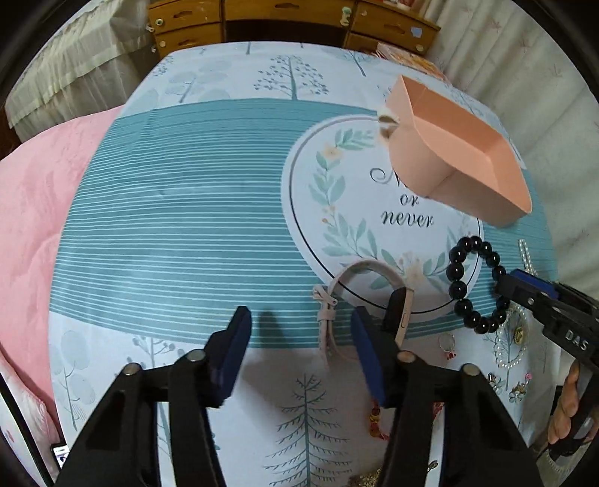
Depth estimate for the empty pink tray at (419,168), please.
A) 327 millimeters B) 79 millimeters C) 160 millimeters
C)
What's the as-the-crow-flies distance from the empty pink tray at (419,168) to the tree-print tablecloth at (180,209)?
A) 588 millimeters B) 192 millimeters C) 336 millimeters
B)
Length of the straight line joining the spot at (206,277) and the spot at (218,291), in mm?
13 millimeters
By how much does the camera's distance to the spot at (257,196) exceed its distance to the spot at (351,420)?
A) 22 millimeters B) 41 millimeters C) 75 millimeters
B)
